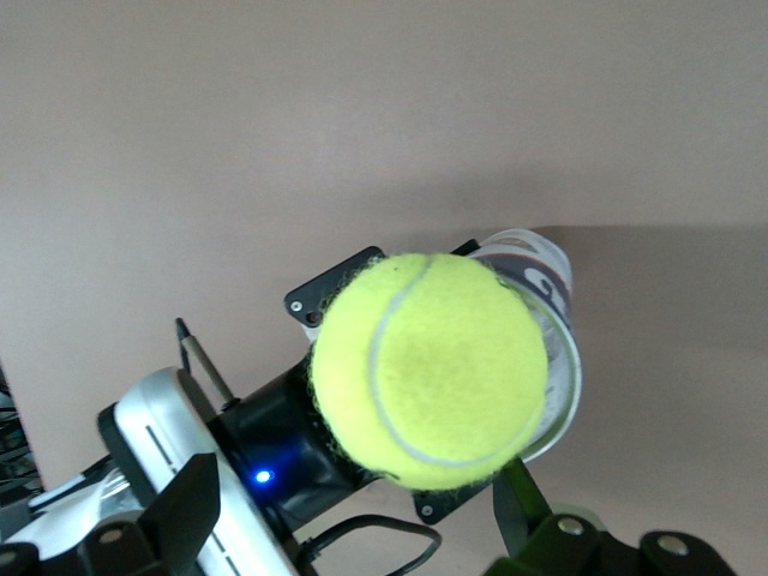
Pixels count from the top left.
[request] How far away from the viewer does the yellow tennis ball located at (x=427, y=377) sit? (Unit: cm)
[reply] Close to 10.8 centimetres.
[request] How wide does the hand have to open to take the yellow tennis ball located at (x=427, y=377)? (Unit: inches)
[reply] Just about 2.3 inches.
